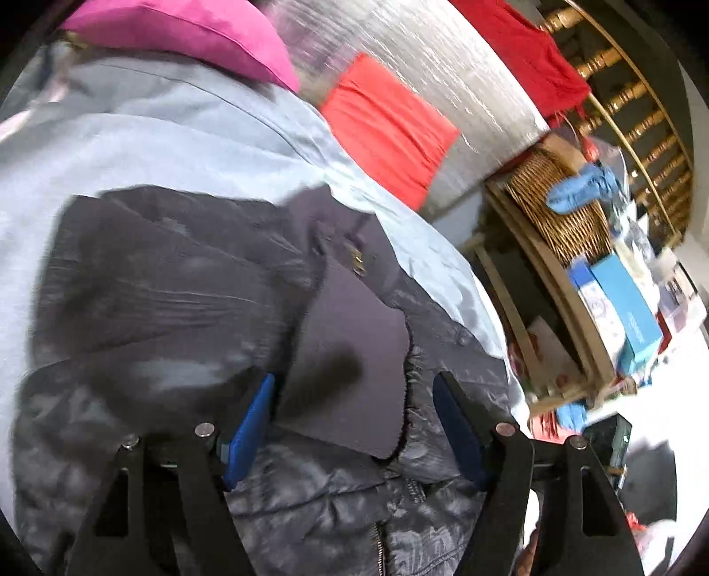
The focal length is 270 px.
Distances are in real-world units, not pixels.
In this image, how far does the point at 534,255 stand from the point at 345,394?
77.6cm

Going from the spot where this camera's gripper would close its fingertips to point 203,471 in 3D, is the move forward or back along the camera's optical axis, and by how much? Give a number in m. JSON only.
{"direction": "back", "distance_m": 0.077}

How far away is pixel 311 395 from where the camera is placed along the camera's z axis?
14.6 centimetres

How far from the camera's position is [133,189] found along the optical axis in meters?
0.14

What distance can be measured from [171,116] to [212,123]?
0.202 feet

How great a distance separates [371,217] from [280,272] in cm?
19.0

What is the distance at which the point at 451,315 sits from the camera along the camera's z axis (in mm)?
429

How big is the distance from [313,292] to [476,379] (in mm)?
238

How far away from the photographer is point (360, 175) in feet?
1.71

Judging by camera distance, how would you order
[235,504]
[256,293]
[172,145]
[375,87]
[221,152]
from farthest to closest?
[375,87], [221,152], [172,145], [256,293], [235,504]

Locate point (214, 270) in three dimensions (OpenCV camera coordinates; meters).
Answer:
(-0.099, -0.025, 0.175)

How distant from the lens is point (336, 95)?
540 millimetres

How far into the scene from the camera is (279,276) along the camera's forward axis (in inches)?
8.43

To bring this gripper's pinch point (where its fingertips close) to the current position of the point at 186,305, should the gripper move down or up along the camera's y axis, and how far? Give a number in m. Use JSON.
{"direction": "up", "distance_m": 0.034}

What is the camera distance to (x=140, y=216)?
138mm

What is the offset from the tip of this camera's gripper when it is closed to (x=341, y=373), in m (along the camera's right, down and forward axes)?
(-0.007, 0.007, 0.033)

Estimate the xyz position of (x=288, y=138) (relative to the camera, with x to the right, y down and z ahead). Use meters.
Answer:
(-0.099, -0.256, 0.355)

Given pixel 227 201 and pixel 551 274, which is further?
pixel 551 274

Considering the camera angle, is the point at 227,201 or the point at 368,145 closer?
the point at 227,201

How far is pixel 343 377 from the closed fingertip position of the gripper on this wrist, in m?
0.03

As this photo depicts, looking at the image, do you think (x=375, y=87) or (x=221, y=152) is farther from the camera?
(x=375, y=87)

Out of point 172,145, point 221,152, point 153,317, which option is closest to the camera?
point 153,317

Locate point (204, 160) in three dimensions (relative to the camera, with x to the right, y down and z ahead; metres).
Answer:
(-0.167, -0.163, 0.242)

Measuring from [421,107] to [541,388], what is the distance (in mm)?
937

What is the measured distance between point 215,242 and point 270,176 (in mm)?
169

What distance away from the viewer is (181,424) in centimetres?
11.5

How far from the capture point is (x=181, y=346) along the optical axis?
134 millimetres
